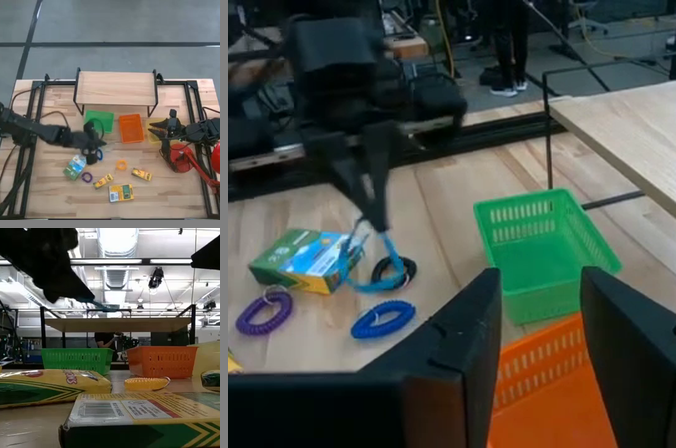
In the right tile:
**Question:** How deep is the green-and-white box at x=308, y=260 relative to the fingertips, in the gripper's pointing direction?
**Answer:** 30.0 cm

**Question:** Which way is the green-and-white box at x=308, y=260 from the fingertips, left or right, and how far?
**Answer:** 23.1 cm left

